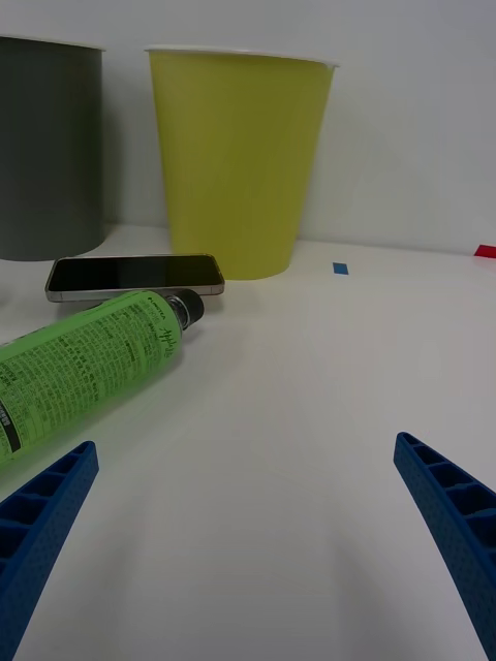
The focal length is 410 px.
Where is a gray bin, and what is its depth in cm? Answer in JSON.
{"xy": [51, 111], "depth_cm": 41.9}
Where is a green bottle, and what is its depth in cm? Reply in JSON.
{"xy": [41, 384], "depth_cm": 22.8}
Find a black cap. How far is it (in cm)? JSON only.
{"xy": [193, 304], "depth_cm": 34.4}
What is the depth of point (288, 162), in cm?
42.7
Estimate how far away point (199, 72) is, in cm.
36.4
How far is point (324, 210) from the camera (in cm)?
61.0
